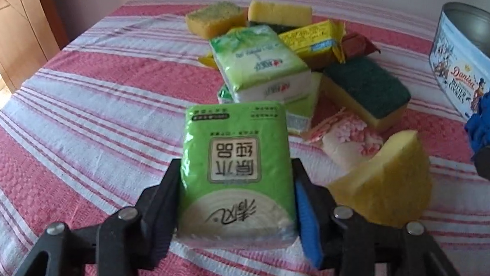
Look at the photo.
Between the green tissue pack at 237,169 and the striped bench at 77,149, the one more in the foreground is the green tissue pack.
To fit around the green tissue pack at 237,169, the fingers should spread 4.6 cm.
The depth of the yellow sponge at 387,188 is 10.3 cm.
